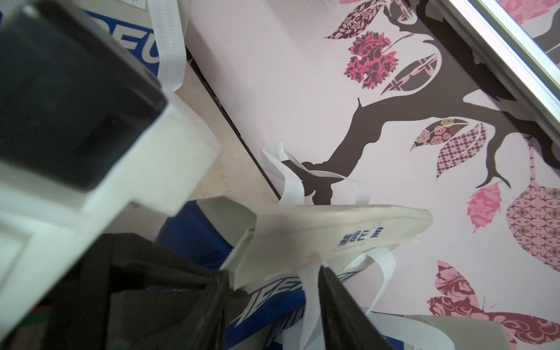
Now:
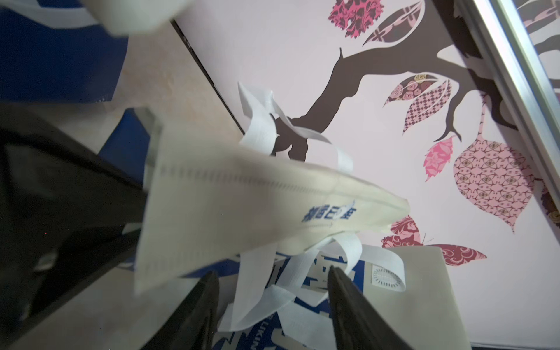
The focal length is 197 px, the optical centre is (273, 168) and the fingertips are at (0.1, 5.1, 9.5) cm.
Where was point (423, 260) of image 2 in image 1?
[480, 341]
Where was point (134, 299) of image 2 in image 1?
out of view
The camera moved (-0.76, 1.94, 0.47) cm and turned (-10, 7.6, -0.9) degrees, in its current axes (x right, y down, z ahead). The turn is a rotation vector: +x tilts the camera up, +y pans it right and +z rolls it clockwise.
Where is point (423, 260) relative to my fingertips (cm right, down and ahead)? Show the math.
In image 1: (480, 341)
Lens distortion: small, but non-square pixels can throw off triangulation
Estimated depth ≈ 20.0 cm
Right of the camera ≈ 15.3 cm
Down from the camera ≈ 8.8 cm
Offset = (right, down, depth) − fingertips = (15.3, 8.8, 20.0) − (0.1, 5.1, 9.5) = (15.2, 3.7, 10.5) cm
Would the fingertips close on that exact spot? no
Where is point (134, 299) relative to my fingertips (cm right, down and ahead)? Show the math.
In image 1: out of view, so can't triangulate
Estimated depth ≈ 21.8 cm
Right of the camera ≈ -15.3 cm
Down from the camera ≈ 13.6 cm
Offset = (right, down, depth) − fingertips = (-15.3, 13.6, 21.8) − (0.1, 5.1, 9.5) = (-15.4, 8.5, 12.3) cm
Would the fingertips close on that exact spot? no
